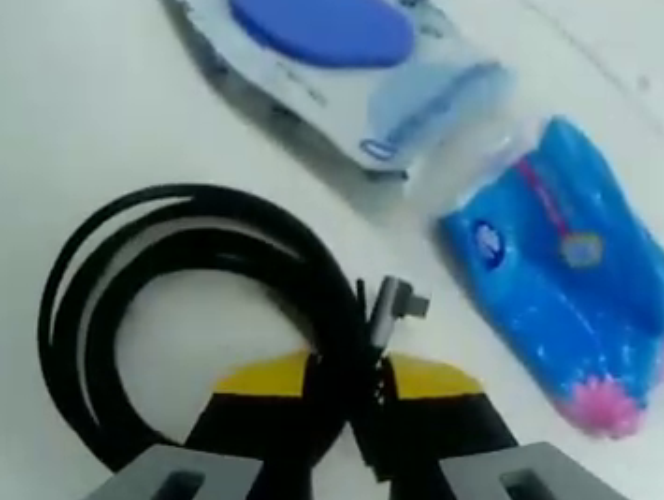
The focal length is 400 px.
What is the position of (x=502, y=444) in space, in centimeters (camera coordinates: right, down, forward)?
(3.3, 4.0, 6.8)

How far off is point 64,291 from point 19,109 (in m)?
0.099

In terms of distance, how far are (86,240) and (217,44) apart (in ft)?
0.319

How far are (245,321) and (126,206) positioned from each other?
0.059 m

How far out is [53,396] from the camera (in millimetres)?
107

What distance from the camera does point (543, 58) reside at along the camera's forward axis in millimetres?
201

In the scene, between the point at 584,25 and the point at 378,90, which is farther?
the point at 584,25

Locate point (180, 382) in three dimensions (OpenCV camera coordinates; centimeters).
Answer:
(-5.1, 4.6, 12.3)

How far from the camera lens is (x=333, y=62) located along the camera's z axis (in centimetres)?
16.0

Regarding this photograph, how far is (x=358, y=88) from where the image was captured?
16.0cm

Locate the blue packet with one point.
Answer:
(577,281)

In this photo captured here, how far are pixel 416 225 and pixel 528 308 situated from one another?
2.22 inches

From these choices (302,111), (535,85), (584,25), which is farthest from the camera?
(584,25)

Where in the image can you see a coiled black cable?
[182, 293]

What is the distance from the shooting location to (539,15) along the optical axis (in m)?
0.218

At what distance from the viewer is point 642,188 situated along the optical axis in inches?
7.12

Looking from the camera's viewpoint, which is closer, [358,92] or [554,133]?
[554,133]

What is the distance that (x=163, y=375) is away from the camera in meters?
0.123

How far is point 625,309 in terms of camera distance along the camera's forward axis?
5.16 inches
